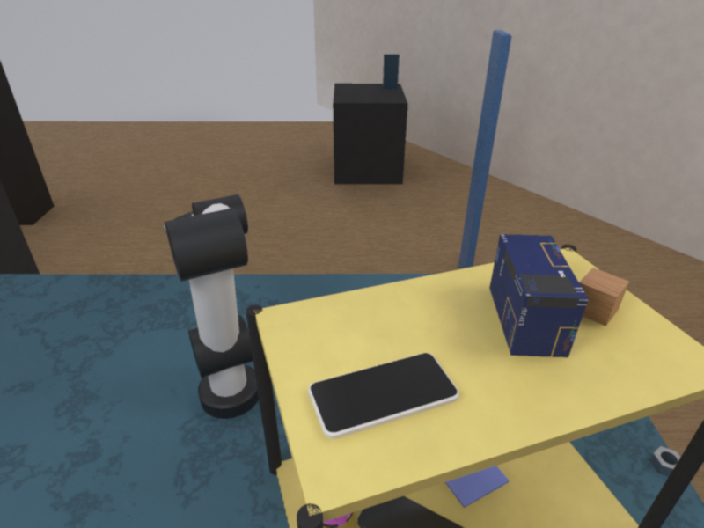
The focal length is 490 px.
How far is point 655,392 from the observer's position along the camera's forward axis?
0.49 meters

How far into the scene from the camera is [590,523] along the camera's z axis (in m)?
0.69

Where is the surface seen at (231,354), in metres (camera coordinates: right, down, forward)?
(-0.199, 0.150, 0.806)

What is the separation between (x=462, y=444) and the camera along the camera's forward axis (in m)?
0.44

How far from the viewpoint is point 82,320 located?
42.79 inches

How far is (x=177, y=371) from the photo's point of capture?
37.73 inches

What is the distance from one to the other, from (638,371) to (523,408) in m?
0.15

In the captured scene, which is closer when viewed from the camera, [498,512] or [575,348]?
[575,348]

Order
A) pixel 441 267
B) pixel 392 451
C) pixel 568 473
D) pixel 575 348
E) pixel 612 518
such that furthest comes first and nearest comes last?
1. pixel 441 267
2. pixel 568 473
3. pixel 612 518
4. pixel 575 348
5. pixel 392 451

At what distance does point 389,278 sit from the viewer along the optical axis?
1.23m

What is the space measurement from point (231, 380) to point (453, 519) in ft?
1.37

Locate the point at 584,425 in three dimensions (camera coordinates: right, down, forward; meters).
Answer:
(0.220, 0.153, 0.459)

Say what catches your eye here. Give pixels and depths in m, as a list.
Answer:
- box (536, 296): 0.491 m
- phone (380, 394): 0.479 m
- nut (667, 457): 0.793 m
- cube (603, 295): 0.565 m

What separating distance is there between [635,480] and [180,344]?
0.87 m

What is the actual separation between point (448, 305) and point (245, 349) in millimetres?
374

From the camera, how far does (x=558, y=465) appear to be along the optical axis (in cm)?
77.2

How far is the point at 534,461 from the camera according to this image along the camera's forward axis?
778 mm

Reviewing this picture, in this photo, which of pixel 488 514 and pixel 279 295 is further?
pixel 279 295
